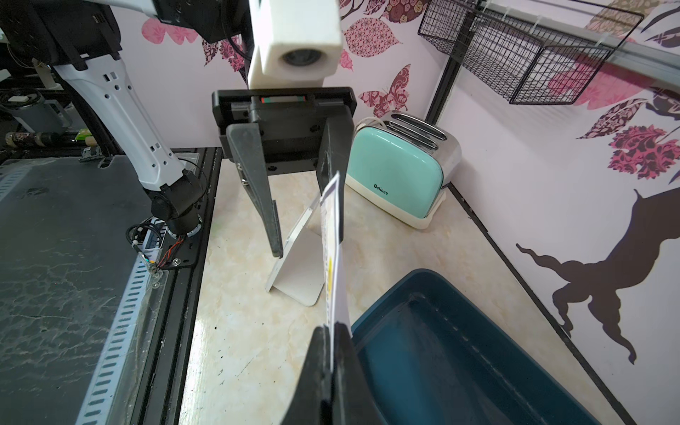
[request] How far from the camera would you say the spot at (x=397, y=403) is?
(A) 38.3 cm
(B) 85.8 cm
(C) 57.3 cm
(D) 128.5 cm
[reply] A
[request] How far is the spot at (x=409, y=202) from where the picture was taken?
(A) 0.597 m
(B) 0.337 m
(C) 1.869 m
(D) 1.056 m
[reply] A
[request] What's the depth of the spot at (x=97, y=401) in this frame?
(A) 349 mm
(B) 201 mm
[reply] A
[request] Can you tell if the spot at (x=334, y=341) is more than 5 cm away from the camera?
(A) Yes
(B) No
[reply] A
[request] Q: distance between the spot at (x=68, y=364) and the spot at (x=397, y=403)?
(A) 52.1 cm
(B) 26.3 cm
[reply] A
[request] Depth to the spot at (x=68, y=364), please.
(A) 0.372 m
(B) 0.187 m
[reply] A
